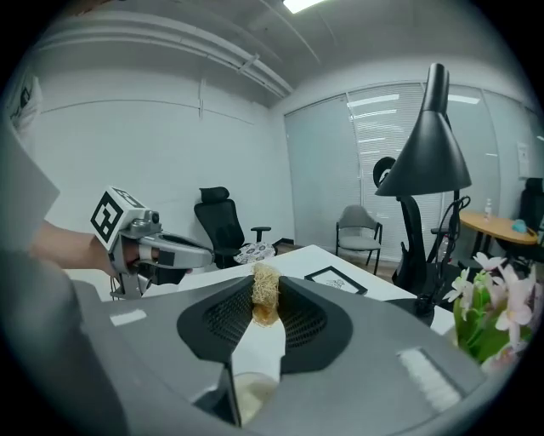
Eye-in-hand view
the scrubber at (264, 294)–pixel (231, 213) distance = 140.2 centimeters
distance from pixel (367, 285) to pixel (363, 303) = 36.8 centimeters
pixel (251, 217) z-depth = 179.2 centimeters
